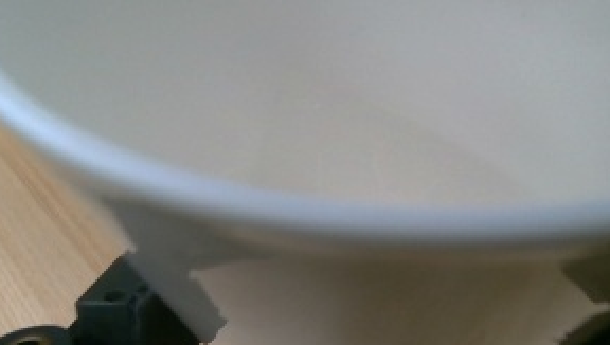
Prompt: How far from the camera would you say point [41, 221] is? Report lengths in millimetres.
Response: 253 mm from the camera.

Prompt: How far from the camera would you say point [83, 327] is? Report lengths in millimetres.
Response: 68 mm from the camera.

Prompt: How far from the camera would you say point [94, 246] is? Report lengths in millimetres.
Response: 238 mm from the camera.

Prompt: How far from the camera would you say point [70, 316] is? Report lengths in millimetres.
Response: 212 mm from the camera.

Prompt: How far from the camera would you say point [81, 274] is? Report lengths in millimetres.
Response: 227 mm from the camera.

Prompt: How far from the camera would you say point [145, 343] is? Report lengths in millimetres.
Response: 68 mm from the camera.

